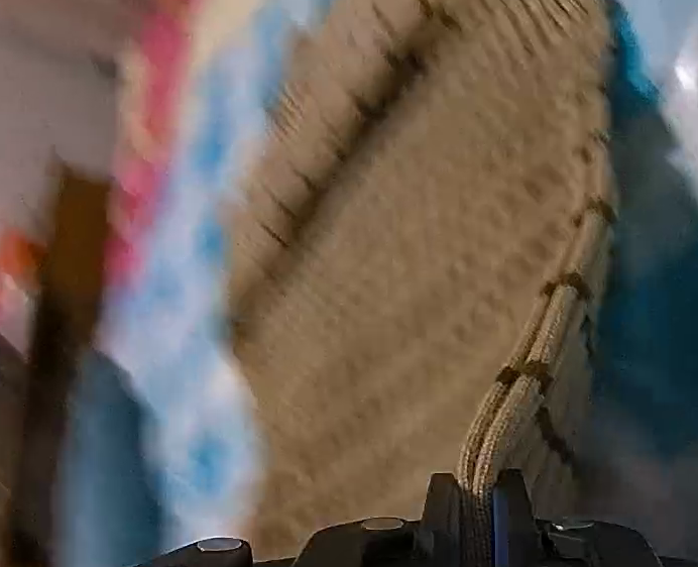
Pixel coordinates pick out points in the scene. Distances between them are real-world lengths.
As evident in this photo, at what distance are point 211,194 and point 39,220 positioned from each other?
3.918 ft

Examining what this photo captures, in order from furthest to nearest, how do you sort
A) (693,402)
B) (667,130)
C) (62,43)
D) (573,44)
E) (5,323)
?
(62,43), (5,323), (573,44), (667,130), (693,402)

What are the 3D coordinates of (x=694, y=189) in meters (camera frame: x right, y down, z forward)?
(0.103, -0.030, 0.210)

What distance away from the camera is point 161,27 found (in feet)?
4.89

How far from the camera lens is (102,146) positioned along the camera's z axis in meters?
2.53

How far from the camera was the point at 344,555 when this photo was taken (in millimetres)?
89

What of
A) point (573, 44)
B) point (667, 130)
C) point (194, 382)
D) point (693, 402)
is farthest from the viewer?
point (194, 382)

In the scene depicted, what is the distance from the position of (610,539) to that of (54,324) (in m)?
1.74

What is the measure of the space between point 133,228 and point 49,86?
1601 millimetres

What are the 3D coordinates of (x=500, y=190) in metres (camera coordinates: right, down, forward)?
(0.059, -0.037, 0.289)

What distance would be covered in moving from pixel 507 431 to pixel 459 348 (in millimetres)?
150

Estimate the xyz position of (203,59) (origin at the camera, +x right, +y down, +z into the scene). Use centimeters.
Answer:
(-18.1, -26.8, 87.2)

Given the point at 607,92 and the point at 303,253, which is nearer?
the point at 607,92

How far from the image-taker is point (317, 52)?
0.56m

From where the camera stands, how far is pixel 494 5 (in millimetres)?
334

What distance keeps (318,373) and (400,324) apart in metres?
0.08

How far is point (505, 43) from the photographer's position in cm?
31.8

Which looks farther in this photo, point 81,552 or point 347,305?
point 81,552

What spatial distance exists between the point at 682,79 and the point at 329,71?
12.58 inches

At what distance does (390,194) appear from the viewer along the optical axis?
1.236 feet

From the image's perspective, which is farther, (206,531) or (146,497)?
(146,497)

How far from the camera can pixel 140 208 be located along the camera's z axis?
1206mm

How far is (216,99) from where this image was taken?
79.4 centimetres
